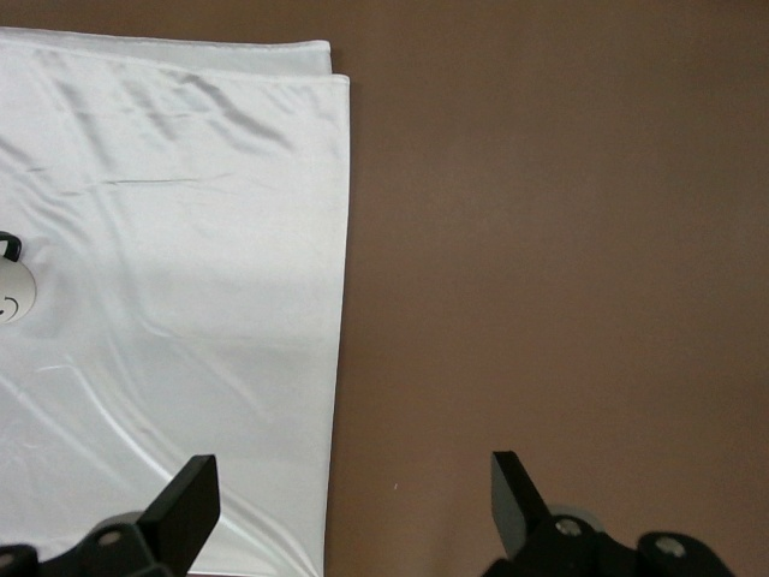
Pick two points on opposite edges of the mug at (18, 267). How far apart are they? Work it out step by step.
Real size ≈ 9.8 cm
Edge pixels: (18, 239), (18, 317)
Apparent size = 317 - 239 = 78 px
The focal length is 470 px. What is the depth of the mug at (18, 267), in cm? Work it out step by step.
Distance = focal length · real size / apparent size = 470 · 9.8 / 78 = 59.1 cm
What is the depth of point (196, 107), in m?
0.565
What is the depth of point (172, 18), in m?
0.553
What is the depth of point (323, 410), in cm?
62.0
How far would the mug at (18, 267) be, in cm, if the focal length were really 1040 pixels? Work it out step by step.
Distance = focal length · real size / apparent size = 1040 · 9.8 / 78 = 130.7 cm
